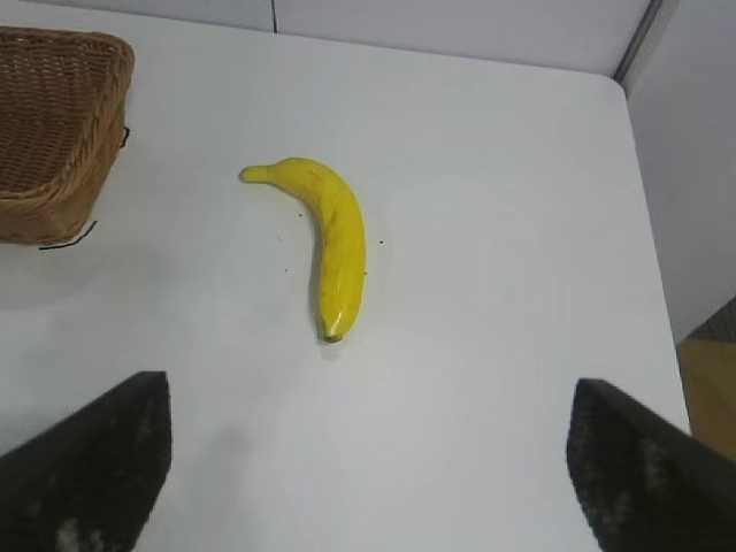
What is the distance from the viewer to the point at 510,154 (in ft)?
1.83

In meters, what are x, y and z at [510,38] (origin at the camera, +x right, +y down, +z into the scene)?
(0.145, -0.236, 0.624)

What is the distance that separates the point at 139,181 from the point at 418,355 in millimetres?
284

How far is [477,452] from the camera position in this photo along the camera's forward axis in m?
0.39

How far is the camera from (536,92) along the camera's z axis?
0.62 m

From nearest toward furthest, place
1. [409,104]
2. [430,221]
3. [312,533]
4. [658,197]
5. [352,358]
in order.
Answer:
1. [312,533]
2. [352,358]
3. [430,221]
4. [409,104]
5. [658,197]

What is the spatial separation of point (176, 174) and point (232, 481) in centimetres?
27.4

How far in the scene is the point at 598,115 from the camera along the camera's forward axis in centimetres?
60.0

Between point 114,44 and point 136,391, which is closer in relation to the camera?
point 136,391

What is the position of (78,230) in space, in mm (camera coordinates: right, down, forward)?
(-231, -26, 468)

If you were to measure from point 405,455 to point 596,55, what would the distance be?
47.4 centimetres

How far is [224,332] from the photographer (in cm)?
43.0

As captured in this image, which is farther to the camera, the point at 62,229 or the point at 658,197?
the point at 658,197

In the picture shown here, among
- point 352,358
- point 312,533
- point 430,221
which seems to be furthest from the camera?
point 430,221

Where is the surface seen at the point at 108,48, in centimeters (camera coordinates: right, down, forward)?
(-21.0, -17.2, 47.6)

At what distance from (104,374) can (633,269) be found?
411 millimetres

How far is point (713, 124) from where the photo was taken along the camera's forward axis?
2.132ft

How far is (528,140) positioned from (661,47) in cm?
16.4

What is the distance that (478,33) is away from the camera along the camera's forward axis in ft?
2.05

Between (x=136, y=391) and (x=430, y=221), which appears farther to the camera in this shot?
(x=430, y=221)

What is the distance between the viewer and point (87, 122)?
1.403ft

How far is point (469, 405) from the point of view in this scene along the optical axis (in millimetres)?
409

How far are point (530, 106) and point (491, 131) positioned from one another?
6.1 centimetres
